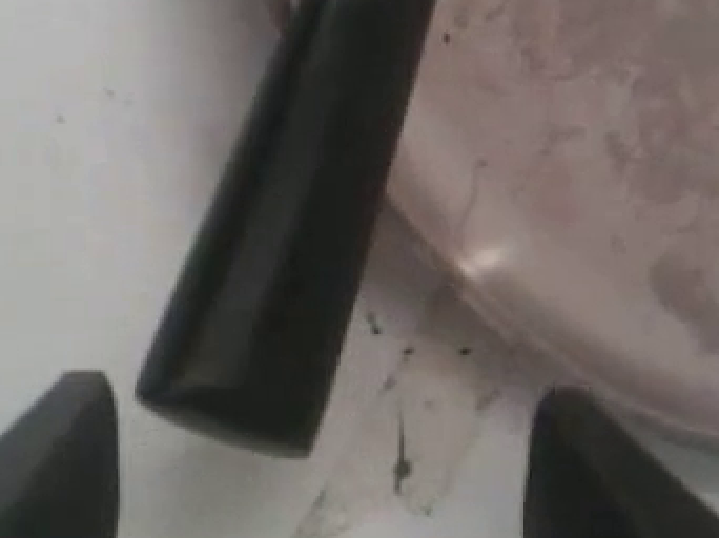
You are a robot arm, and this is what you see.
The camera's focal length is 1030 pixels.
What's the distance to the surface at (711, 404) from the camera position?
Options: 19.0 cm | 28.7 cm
19.0 cm

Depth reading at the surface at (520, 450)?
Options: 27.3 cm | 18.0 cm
18.0 cm

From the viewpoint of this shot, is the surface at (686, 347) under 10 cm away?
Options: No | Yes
No

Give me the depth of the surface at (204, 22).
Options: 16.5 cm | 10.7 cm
16.5 cm

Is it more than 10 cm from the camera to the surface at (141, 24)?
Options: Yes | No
Yes

